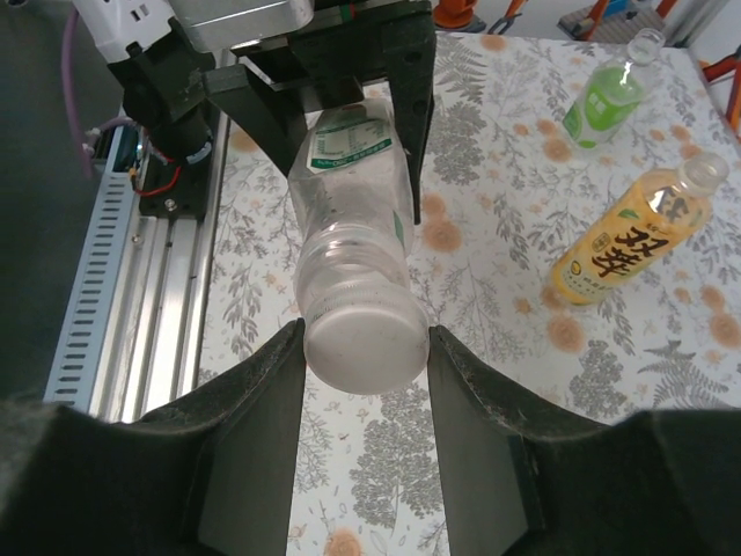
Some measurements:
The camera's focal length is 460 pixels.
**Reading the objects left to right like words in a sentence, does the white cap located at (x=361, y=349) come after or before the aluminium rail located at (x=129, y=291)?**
After

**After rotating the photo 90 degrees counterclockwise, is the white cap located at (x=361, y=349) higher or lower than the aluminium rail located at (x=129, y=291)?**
Higher

